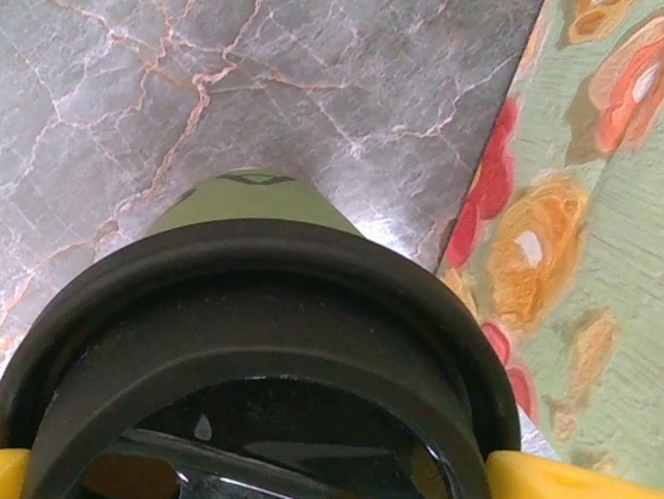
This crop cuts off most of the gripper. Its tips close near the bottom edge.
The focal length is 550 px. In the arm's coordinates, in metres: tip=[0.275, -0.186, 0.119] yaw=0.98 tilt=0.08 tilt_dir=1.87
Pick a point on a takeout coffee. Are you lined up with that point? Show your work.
Takeout coffee: at (259, 397)
Spot straight below the gripper: (259, 475)
Gap right in the image: about 0.000 m
Gap up in the image: about 0.023 m
Image right, in the arm's axes = (cos(yaw), sin(yaw)) = (cos(0.98), sin(0.98)) = (0.557, 0.830)
Image up, in the arm's axes = (-sin(yaw), cos(yaw)) = (-0.830, 0.557)
Move = gap right * image right + gap up * image up = 0.000 * (0.557, 0.830) + 0.023 * (-0.830, 0.557) = (-0.019, 0.013) m
Target = tip + move = (0.275, -0.186) + (-0.019, 0.013) = (0.256, -0.173) m
Distance to move = sqrt((-0.019)^2 + 0.013^2) = 0.023 m
Lined up (within 0.02 m)? 0.023 >= 0.02, so no
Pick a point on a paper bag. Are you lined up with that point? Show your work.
Paper bag: at (596, 215)
Spot straight below the gripper: (259, 475)
Gap right in the image: about 0.076 m
Gap up in the image: about 0.032 m
Image right, in the arm's axes = (cos(yaw), sin(yaw)) = (cos(0.98), sin(0.98)) = (0.557, 0.830)
Image up, in the arm's axes = (-sin(yaw), cos(yaw)) = (-0.830, 0.557)
Move = gap right * image right + gap up * image up = 0.076 * (0.557, 0.830) + 0.032 * (-0.830, 0.557) = (0.016, 0.081) m
Target = tip + move = (0.275, -0.186) + (0.016, 0.081) = (0.291, -0.105) m
Distance to move = sqrt(0.016^2 + 0.081^2) = 0.083 m
Lined up (within 0.02 m)? 0.083 >= 0.02, so no
